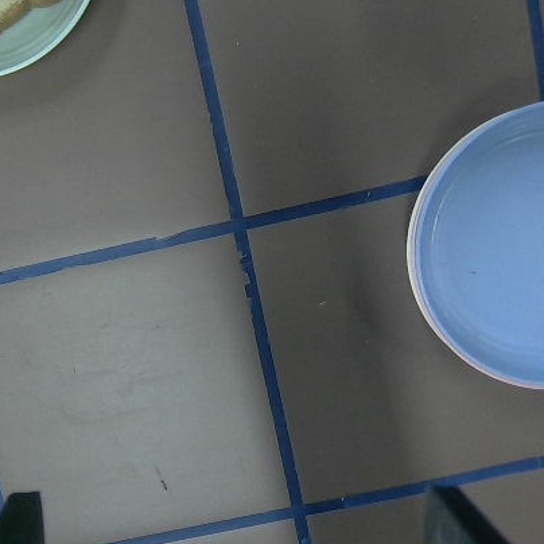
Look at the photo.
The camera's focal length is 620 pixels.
Question: Is the blue plate at (x=508, y=232) less than 750 mm from the gripper's fingertips? Write 1 for yes and 0 for no.
Answer: 1

